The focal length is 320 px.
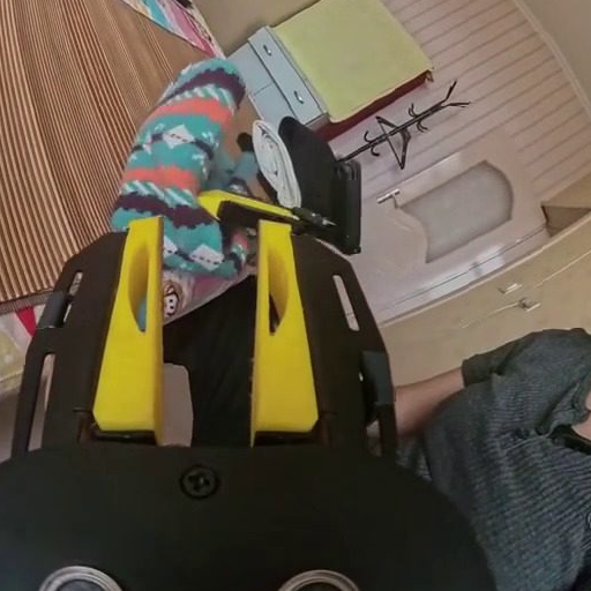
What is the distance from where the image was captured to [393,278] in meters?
3.207

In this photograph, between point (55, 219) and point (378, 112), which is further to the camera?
point (378, 112)

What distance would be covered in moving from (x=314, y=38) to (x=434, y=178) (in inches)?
65.52

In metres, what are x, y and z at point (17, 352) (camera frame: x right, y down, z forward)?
(-0.281, 0.076, 0.259)

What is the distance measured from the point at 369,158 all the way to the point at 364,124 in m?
0.323

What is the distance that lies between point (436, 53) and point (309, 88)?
1393mm

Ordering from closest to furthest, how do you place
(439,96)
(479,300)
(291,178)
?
1. (291,178)
2. (479,300)
3. (439,96)

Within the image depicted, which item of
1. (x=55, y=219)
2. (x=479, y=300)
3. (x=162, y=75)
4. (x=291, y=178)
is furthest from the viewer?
(x=479, y=300)

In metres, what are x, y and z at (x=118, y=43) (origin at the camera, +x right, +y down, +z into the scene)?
(-0.431, -0.643, 0.575)

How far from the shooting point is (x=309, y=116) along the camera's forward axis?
2.389 meters

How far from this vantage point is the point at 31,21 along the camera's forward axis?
1.049ft

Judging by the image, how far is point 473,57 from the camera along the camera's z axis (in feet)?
7.801

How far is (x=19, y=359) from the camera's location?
0.260m

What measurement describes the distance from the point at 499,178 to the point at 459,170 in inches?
15.94

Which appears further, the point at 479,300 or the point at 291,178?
the point at 479,300

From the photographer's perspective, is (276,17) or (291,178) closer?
(291,178)

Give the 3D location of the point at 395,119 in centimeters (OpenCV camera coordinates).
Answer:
(98.3, -152.0, 264.8)

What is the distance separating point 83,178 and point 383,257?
3.009 m

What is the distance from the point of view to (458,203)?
2851 millimetres

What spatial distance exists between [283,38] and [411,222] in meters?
2.069

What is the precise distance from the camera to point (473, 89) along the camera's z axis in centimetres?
246.4

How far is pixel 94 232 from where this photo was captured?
15.45 inches

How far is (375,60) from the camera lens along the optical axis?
7.467ft
